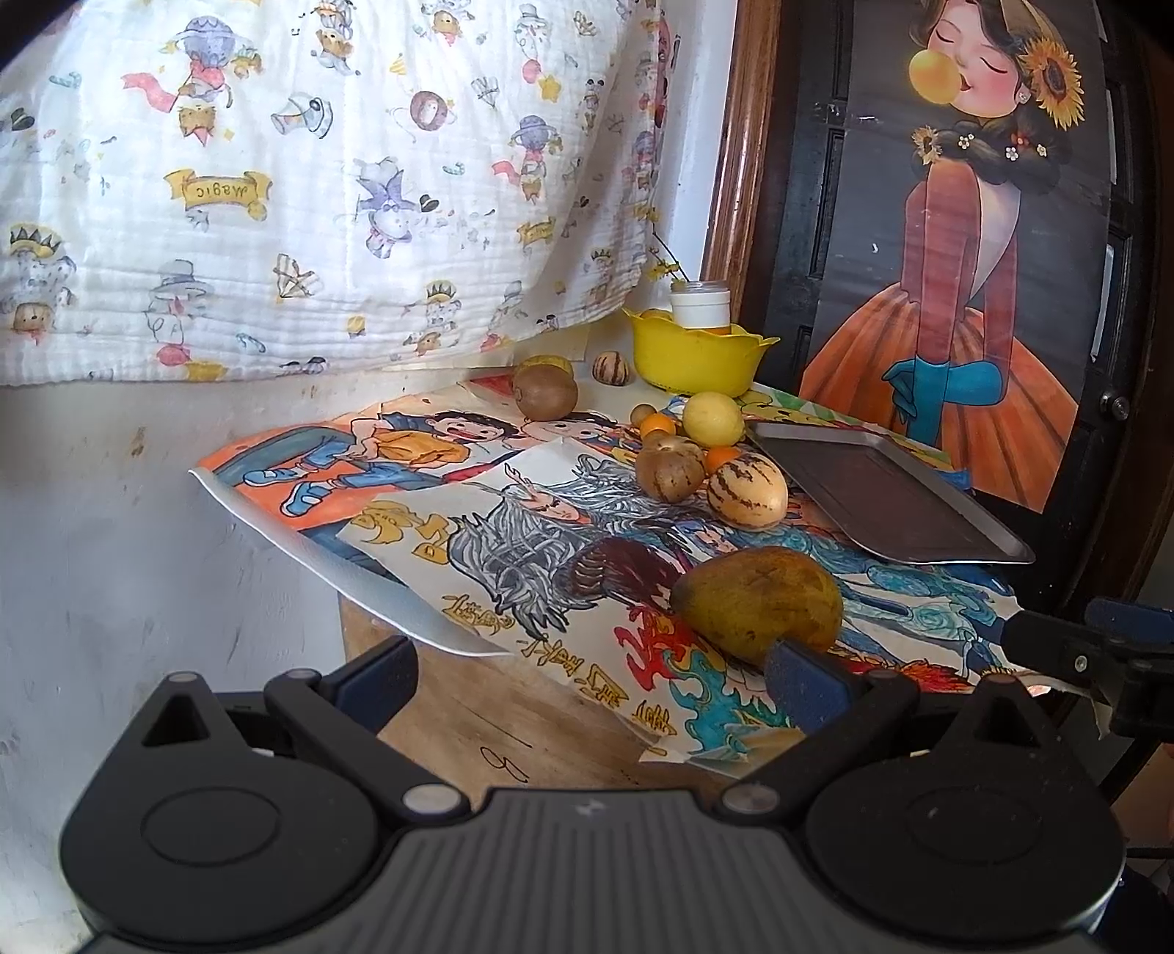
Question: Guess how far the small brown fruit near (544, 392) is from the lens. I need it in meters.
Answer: Around 0.503 meters.

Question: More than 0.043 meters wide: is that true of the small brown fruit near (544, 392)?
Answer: Yes.

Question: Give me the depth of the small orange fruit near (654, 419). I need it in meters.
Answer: Around 0.481 meters.

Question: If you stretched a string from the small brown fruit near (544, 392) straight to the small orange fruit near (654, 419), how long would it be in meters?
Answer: Around 0.107 meters.

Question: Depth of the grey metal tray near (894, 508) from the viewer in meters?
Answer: Around 0.440 meters.

